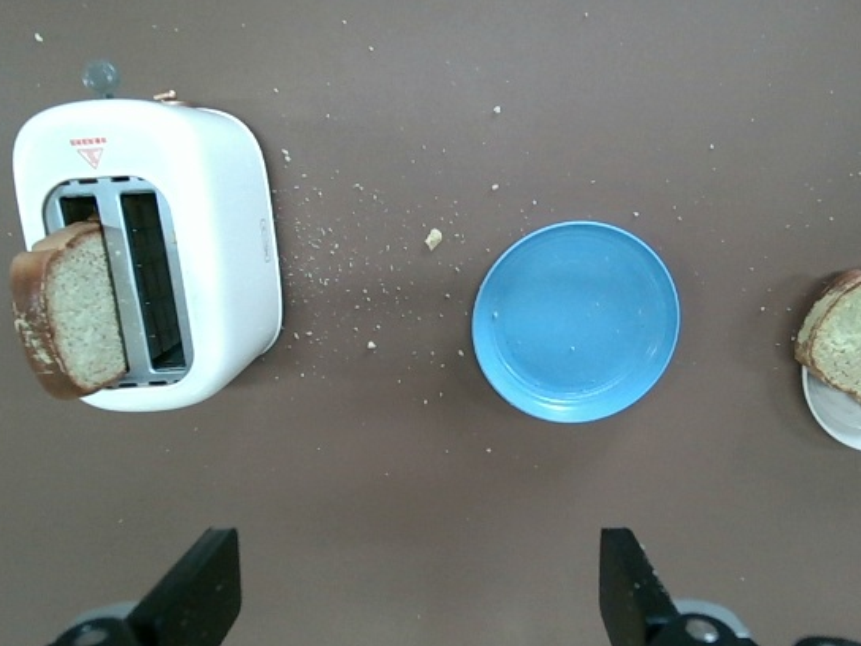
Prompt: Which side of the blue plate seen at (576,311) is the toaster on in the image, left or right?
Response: left

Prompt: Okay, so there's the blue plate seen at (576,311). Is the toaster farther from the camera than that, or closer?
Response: closer

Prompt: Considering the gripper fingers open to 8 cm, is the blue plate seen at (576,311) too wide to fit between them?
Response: yes

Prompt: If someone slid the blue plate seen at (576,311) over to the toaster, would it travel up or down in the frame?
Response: up

